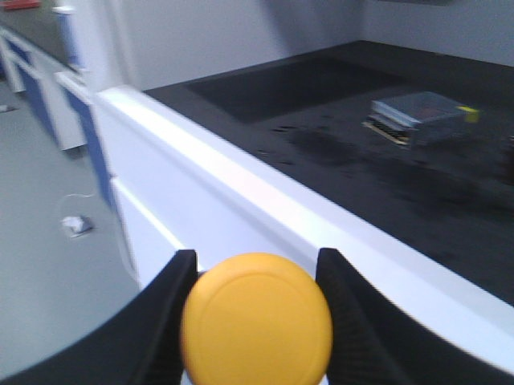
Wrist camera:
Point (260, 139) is 0.000 metres above the tabletop.
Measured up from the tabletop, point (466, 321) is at 0.024 metres.
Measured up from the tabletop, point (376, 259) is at 0.024 metres.
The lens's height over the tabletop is 0.250 metres.
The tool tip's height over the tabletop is 0.161 metres.
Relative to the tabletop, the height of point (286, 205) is 0.019 metres.
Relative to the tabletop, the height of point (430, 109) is 0.021 metres.
